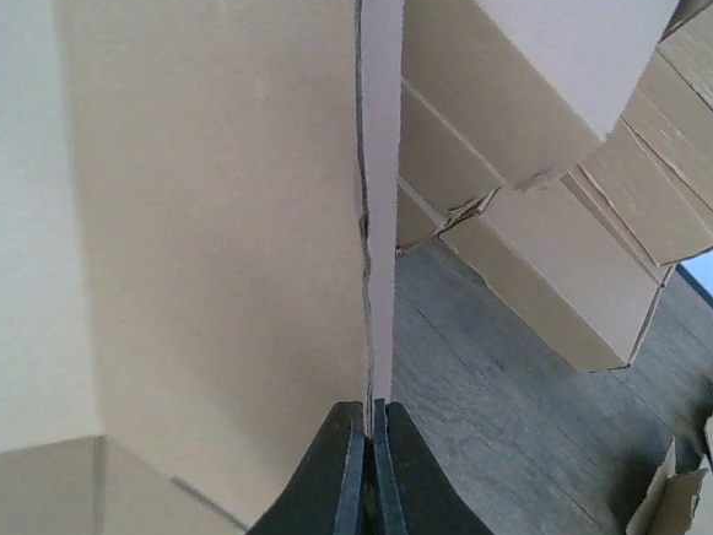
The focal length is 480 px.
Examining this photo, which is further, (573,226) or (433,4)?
(573,226)

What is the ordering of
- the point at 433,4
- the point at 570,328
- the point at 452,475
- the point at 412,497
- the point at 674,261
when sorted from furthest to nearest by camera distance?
the point at 674,261 → the point at 570,328 → the point at 452,475 → the point at 433,4 → the point at 412,497

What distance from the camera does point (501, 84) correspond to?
23.1cm

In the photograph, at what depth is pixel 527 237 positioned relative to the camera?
14.59 inches

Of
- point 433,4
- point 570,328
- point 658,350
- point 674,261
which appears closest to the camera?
point 433,4

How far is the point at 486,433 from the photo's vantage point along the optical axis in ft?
1.213

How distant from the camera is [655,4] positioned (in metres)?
0.280

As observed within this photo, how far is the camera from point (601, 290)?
0.389 metres

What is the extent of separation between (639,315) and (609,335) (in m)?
0.045

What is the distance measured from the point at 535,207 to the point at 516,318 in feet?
0.317

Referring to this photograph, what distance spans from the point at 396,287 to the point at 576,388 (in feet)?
0.627

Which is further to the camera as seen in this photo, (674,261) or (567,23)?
(674,261)

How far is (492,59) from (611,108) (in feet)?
0.211

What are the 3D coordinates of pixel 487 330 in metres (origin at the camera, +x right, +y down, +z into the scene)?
(0.108, 0.052, 0.396)

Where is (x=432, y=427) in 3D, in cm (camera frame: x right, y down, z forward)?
(5.6, 11.7, 35.2)

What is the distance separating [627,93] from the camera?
0.240 m

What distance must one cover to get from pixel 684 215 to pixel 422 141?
10.00 inches

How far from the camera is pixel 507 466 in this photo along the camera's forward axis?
370 mm

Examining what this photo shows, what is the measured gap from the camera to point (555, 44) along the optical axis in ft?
0.734

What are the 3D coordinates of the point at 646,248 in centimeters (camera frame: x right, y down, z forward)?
(25.8, -1.7, 42.1)

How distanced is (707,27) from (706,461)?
37.0 cm

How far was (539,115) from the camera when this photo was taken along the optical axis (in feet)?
0.760

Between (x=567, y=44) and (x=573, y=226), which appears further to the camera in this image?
(x=573, y=226)
